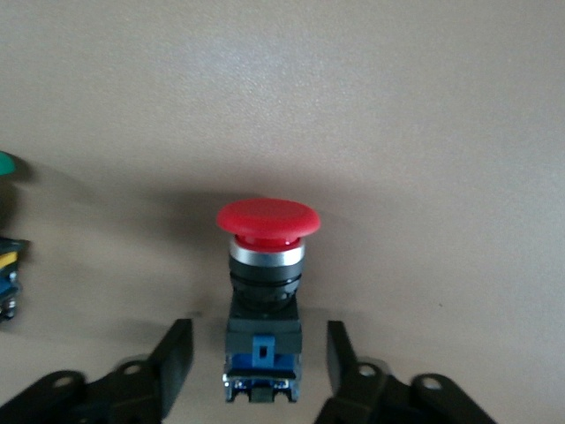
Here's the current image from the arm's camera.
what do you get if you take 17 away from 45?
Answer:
you get 28.
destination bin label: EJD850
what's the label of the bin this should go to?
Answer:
it should go to the bin labelled EJD850.
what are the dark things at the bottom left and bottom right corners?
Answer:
they're the black fingers of the gripper.
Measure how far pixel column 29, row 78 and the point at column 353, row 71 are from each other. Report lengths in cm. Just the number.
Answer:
13
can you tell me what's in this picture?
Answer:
a push button switch with a wide mushroom-shaped cap lies on a plain pale surface between two black gripper fingers, with part of another item at the left edge.
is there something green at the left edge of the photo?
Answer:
yes, there is.
